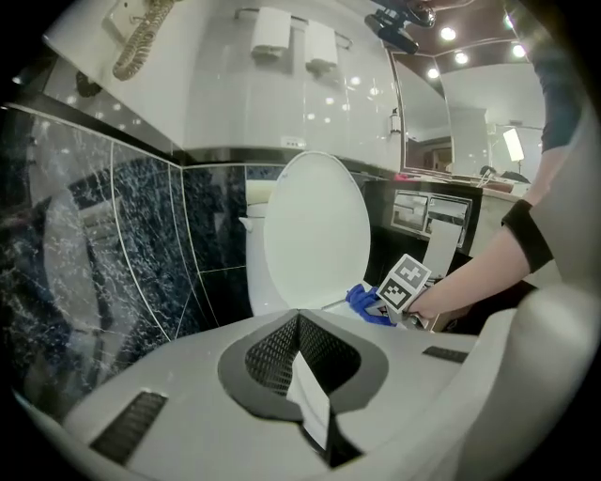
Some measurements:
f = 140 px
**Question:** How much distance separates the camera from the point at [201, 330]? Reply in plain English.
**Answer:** The photo places the point at [201, 330] at a depth of 39.0 cm.

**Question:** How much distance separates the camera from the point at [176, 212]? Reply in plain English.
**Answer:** The photo places the point at [176, 212] at a depth of 34.4 cm.

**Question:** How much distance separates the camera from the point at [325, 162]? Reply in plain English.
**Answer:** The photo places the point at [325, 162] at a depth of 37.6 cm.

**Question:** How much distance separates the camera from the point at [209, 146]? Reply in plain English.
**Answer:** The photo places the point at [209, 146] at a depth of 39.0 cm.

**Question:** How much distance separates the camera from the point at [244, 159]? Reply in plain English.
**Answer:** The photo places the point at [244, 159] at a depth of 45.0 cm.

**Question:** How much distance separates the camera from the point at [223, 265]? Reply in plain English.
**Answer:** The photo places the point at [223, 265] at a depth of 53.5 cm.

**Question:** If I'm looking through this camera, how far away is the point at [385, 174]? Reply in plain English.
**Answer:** The distance between the lens and the point at [385, 174] is 73.1 cm.

